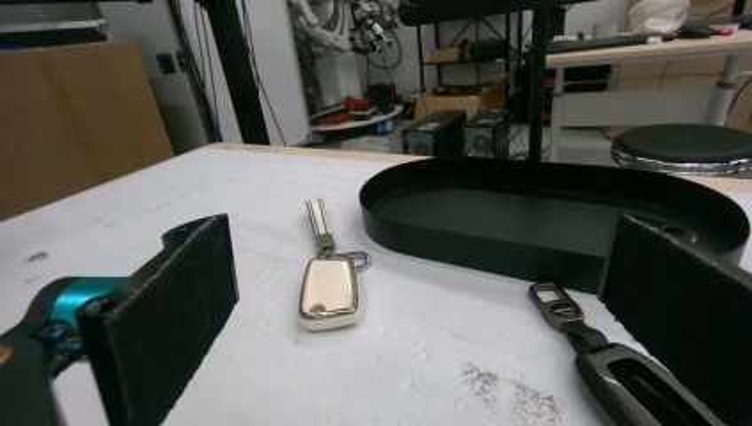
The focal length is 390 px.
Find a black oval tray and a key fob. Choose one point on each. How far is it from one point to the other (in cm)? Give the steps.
Black oval tray: pixel (515, 219), depth ≈ 34.6 cm
Key fob: pixel (330, 309), depth ≈ 24.8 cm
Gap in the image plane ≈ 16.4 cm
Depth gap = 34.6 - 24.8 = 9.8 cm
Total distance = √(gap in the image plane² + depth gap²) = √(16.4² + 9.8²) = 19.1 cm
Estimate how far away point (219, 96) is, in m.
1.886
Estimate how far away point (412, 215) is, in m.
0.378
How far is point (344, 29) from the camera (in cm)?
299.9
